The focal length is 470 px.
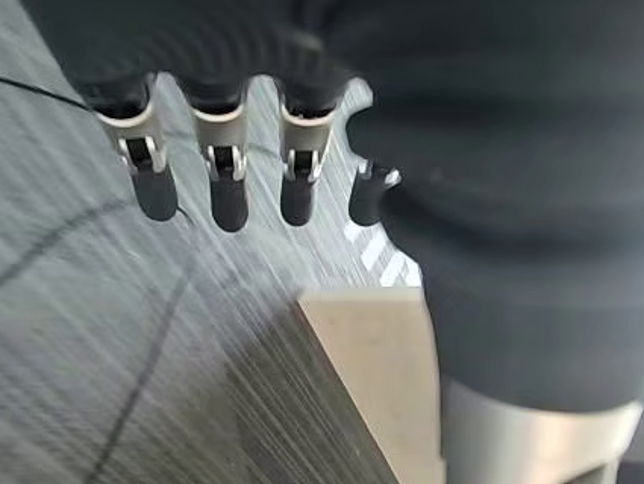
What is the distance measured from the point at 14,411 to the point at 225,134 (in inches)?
25.93

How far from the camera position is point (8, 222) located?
0.61m

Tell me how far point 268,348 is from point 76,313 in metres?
0.38

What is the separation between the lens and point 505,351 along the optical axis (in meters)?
0.07

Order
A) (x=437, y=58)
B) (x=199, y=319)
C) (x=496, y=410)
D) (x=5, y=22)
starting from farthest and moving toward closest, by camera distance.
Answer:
(x=199, y=319), (x=5, y=22), (x=496, y=410), (x=437, y=58)

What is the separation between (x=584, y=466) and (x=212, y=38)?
0.11 m

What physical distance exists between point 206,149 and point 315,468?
3.334ft

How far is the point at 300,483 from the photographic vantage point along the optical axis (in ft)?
3.19

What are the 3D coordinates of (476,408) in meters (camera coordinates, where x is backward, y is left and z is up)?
(-0.091, -0.030, -0.033)

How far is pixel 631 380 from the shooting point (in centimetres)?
6.4

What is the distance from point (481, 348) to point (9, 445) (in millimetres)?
733

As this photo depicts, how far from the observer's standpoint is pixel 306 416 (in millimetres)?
994

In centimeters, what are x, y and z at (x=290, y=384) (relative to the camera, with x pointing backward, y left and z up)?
(-96.3, 7.1, -30.0)

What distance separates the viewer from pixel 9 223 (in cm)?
61.5

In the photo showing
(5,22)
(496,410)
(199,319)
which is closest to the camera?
(496,410)

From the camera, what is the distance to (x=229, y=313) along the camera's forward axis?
2.811 feet

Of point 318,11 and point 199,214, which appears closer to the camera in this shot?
point 318,11

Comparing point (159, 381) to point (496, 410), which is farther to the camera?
point (159, 381)

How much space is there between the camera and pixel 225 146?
5.50 inches

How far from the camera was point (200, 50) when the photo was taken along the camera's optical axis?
68 millimetres

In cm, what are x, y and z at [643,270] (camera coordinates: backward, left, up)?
(-5.5, -3.5, -0.3)

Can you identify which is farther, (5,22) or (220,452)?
(220,452)

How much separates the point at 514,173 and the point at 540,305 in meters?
0.02
